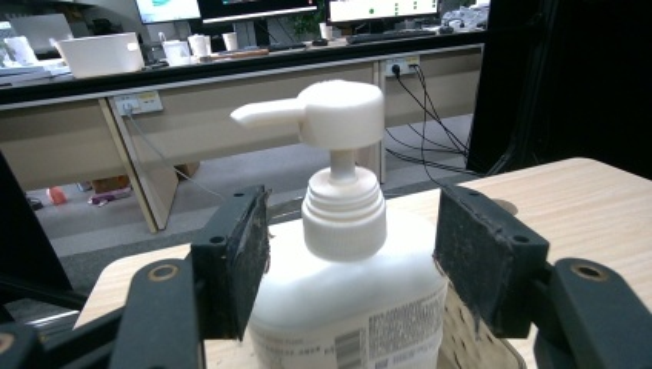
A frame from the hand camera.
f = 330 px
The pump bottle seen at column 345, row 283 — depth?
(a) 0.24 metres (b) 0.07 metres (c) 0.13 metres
c
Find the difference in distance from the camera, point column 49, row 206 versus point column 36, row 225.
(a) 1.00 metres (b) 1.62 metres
a
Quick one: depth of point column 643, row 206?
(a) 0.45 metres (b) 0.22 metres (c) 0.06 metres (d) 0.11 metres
a
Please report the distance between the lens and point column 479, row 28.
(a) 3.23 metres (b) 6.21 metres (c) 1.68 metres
c
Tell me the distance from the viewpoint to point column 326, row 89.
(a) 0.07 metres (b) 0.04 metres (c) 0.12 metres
c
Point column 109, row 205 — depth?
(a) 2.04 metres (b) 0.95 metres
a
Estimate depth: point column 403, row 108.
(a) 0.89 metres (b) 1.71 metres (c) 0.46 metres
b
